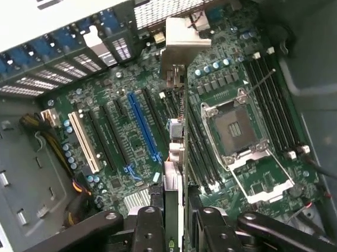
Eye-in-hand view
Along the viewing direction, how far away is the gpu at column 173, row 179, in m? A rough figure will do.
0.15
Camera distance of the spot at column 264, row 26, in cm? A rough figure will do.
33
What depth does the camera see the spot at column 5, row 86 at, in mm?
220
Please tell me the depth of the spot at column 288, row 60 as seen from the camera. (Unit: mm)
316
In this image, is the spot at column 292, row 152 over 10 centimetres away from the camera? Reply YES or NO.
YES
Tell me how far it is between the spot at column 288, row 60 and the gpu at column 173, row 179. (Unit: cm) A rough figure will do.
26
